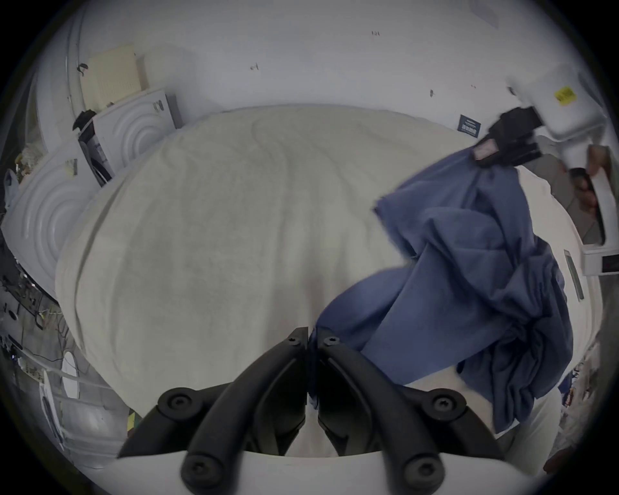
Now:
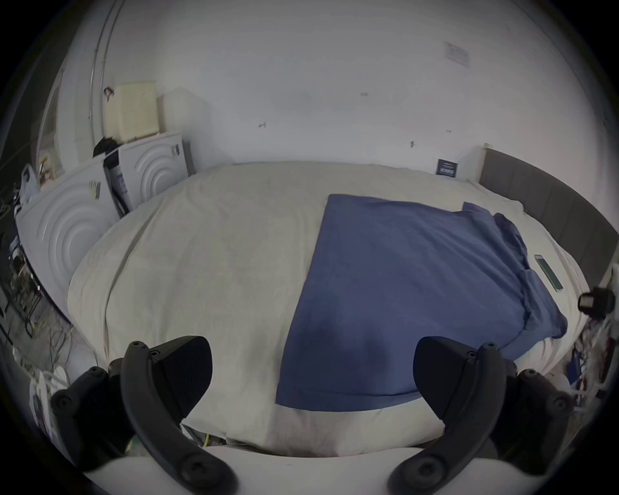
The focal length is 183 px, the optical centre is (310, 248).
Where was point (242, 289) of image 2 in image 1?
[189, 277]
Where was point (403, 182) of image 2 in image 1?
[422, 131]
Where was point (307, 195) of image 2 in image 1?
[300, 137]
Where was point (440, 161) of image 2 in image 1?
[462, 118]
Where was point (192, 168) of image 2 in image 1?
[180, 120]
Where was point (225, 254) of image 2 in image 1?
[179, 223]
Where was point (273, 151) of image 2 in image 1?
[268, 95]
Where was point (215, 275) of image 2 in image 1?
[163, 255]
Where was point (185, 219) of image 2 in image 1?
[152, 180]
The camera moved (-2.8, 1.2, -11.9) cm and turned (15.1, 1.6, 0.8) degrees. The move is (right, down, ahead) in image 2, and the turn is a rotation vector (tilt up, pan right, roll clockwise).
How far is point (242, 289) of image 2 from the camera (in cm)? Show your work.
In image 1: (189, 277)
Lens distortion: too large to triangulate
Estimated depth: about 27.1 cm
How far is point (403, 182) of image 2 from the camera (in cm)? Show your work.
In image 1: (422, 131)
Lens distortion: too large to triangulate
Estimated depth: about 72.4 cm
